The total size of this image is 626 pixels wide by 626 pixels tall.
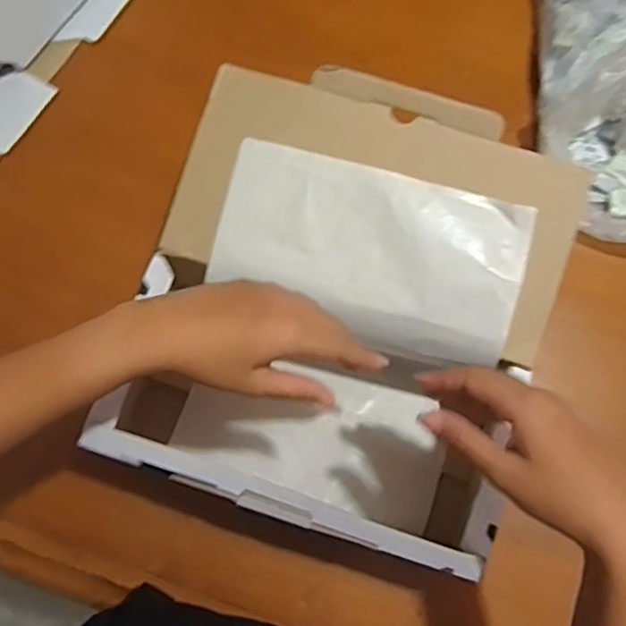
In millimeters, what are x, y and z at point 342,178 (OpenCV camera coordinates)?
(21, -94, 436)

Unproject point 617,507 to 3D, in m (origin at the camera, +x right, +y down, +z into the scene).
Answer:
(0.143, 0.092, 0.293)

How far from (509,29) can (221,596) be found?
0.591 metres

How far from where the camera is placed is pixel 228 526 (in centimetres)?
48.5

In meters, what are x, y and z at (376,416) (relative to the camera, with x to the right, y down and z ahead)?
(0.053, 0.085, 0.513)

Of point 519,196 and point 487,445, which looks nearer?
point 487,445

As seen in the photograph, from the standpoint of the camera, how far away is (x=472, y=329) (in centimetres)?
42.8

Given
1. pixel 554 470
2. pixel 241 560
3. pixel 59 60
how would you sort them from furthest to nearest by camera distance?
pixel 59 60 > pixel 241 560 > pixel 554 470

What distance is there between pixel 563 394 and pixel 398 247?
0.227 meters

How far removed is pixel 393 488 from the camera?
0.493 m

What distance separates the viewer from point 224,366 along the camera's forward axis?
34.3 cm

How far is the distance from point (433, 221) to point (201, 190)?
0.166 m

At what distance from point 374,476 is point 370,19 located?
454 mm

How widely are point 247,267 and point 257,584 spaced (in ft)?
0.793

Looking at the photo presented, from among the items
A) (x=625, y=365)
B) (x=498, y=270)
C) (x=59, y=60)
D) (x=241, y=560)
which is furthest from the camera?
(x=59, y=60)

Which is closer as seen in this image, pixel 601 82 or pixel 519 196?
pixel 519 196

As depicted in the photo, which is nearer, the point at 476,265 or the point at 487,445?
the point at 487,445

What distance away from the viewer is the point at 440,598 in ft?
1.734

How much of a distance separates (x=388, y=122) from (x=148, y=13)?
32.0cm

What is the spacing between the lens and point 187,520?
0.499 metres

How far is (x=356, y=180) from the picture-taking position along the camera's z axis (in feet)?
1.425

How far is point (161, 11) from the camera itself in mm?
616

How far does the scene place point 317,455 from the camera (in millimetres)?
502
